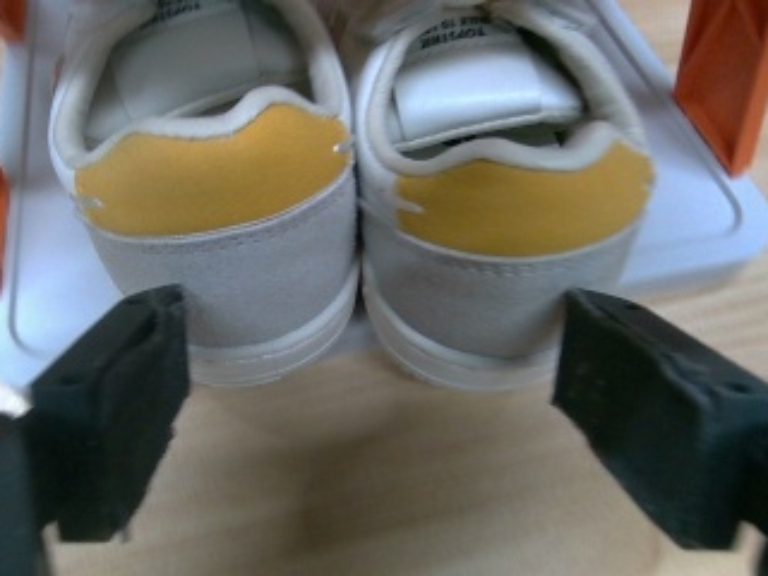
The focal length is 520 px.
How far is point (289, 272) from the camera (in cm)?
9.6
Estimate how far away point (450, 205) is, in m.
0.085
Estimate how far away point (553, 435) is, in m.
0.142
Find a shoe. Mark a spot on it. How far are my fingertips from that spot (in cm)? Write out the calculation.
Where the fingertips would meet: at (366, 322), depth ~ 11.4 cm
Shoe: at (202, 154), depth ~ 8.0 cm
Forward = object depth - fingertip depth = 8.0 - 11.4 = -3.4 cm
Right of the fingertips ~ -2.8 cm
Down from the fingertips ~ -2.8 cm
Total distance = sqrt(forward**2 + right**2 + down**2) = sqrt((-3.4)**2 + (-2.8)**2 + (-2.8)**2) = 5.2 cm
